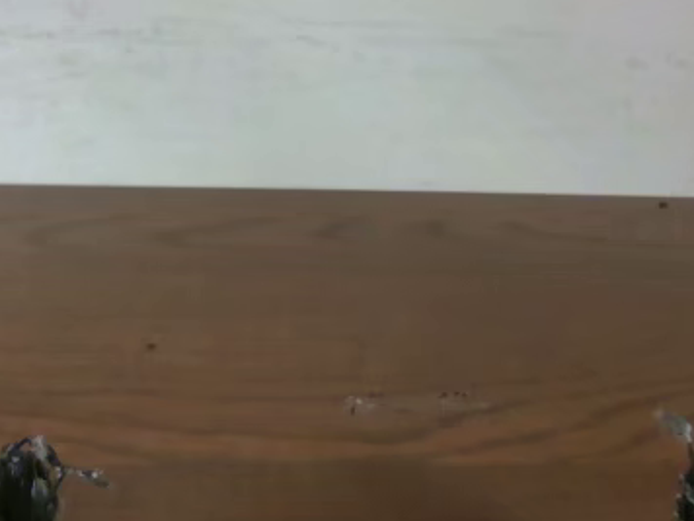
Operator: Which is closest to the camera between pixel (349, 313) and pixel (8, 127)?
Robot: pixel (349, 313)
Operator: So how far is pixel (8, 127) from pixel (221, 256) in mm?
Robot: 254
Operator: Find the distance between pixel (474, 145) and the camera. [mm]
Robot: 600
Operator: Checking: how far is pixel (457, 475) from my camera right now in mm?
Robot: 315
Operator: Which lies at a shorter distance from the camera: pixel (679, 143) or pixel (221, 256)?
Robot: pixel (221, 256)
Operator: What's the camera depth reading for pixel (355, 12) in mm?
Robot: 542
